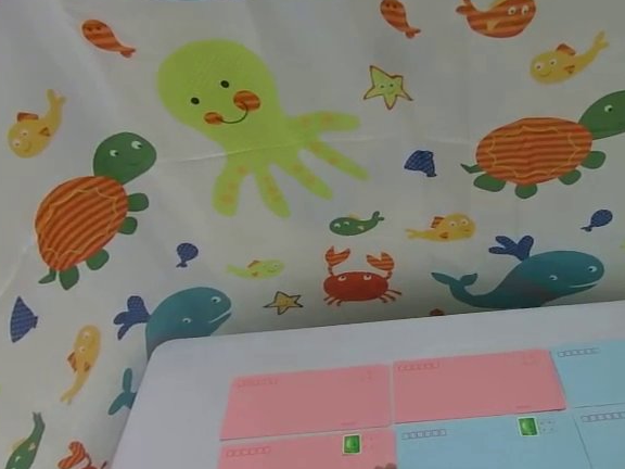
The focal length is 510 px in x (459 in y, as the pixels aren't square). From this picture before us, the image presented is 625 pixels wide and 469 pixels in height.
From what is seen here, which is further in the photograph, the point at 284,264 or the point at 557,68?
the point at 284,264

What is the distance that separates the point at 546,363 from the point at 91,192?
0.66 m

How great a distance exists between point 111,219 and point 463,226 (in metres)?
0.49

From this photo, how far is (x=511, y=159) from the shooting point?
65.5 cm

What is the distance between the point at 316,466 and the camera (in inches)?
24.18

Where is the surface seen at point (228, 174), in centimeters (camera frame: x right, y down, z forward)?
(-11.0, -8.7, 73.4)

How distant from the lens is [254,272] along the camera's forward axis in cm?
85.9

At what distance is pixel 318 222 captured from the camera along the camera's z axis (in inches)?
31.25

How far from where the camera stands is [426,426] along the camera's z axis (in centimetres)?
64.1

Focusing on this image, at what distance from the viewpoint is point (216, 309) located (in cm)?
88.5

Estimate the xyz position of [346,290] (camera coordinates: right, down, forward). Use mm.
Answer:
(61, 111, 894)

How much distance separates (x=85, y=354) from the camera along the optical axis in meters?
0.72

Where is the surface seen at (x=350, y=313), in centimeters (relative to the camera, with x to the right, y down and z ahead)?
(6.9, 16.2, 92.9)

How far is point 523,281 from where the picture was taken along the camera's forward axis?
0.81 m

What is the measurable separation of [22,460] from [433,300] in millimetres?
636

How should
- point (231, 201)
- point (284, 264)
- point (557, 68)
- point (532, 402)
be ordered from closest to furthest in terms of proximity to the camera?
point (557, 68) < point (532, 402) < point (231, 201) < point (284, 264)

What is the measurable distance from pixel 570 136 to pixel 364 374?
44.8cm

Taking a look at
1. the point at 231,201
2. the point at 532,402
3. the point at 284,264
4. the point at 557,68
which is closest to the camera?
the point at 557,68

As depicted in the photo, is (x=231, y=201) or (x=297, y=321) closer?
(x=231, y=201)

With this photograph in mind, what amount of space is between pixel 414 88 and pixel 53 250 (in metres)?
0.49

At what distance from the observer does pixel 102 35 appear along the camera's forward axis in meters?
0.63

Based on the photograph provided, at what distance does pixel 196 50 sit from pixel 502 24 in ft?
1.12

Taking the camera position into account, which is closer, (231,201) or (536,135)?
(536,135)
